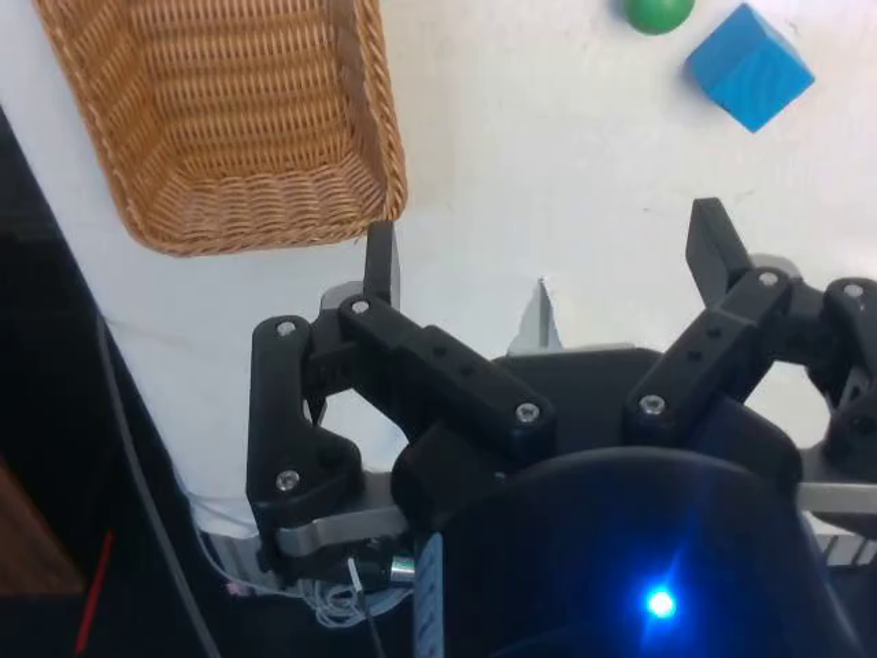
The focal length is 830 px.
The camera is 53 cm above the tabletop.
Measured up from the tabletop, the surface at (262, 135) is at 2 cm.
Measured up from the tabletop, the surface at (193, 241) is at 6 cm.
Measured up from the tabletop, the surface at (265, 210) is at 4 cm.
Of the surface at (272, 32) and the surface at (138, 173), the surface at (138, 173) is higher.
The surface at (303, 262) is 0 cm above the tabletop.
